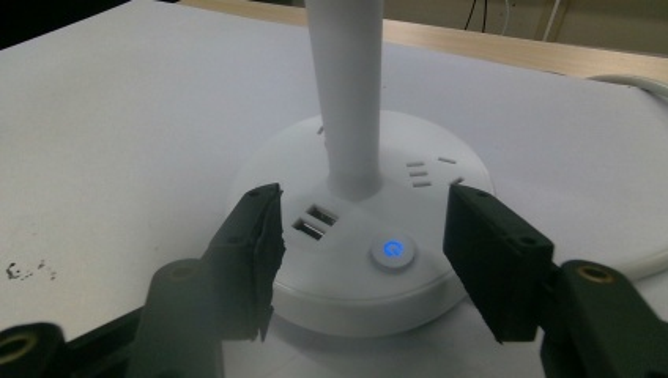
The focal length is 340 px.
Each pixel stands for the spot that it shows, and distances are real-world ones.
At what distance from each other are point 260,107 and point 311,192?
13.2 centimetres

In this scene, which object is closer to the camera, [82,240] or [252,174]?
[252,174]

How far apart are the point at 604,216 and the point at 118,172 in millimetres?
269

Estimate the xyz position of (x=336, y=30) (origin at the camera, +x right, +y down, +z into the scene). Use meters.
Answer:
(0.001, -0.044, 0.095)

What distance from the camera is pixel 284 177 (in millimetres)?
153

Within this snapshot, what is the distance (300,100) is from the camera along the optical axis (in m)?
0.255

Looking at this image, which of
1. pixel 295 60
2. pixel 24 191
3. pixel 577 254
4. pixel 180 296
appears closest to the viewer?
pixel 180 296

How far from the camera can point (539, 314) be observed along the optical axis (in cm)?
6.8

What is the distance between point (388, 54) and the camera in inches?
11.56

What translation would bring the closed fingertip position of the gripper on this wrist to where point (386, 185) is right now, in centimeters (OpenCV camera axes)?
(1.3, -0.8, 3.1)

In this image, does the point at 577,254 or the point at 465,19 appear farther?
the point at 465,19

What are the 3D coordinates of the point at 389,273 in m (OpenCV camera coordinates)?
(0.019, 0.029, 0.115)

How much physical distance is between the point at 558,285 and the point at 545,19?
54.61 inches

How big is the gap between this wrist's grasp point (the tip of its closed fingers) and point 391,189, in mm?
33

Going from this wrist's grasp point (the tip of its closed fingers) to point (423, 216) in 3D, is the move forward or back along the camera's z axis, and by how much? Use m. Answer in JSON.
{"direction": "forward", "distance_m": 0.018}

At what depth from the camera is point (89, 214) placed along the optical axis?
19.1cm

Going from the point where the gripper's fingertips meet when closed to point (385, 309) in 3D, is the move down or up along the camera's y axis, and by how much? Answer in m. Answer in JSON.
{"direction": "down", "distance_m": 0.033}

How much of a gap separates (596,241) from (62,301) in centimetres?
24.0

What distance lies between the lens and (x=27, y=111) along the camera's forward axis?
28.5 centimetres

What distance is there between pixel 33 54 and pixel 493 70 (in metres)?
0.469

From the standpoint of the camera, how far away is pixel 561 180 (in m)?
0.177

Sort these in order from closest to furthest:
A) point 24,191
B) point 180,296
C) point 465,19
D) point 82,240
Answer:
1. point 180,296
2. point 82,240
3. point 24,191
4. point 465,19

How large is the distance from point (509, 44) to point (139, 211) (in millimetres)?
343

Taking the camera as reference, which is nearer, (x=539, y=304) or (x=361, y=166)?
(x=539, y=304)

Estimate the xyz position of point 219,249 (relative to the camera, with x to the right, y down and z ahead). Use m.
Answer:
(-0.023, 0.013, 0.070)

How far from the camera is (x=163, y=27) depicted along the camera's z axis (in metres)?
0.397

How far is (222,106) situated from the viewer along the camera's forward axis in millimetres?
259
